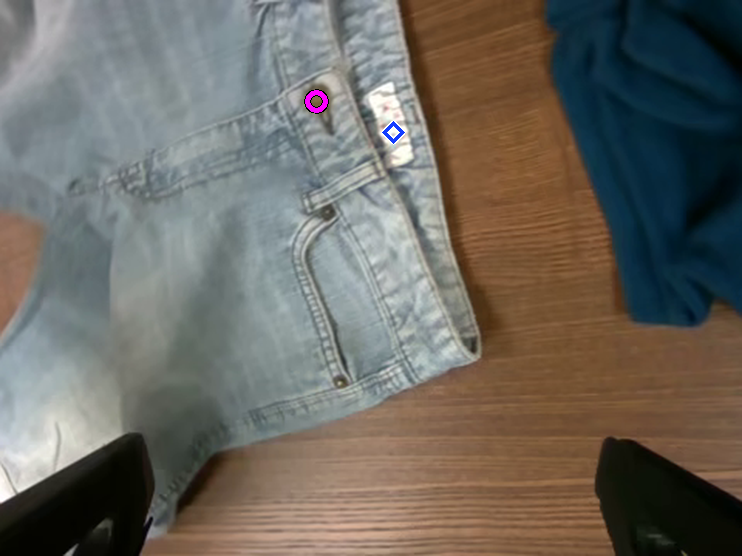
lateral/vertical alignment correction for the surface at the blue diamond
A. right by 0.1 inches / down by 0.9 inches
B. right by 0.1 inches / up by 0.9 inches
B.
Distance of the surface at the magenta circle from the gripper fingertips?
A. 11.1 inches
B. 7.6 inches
A.
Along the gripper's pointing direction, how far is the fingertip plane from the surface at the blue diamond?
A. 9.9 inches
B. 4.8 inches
A.
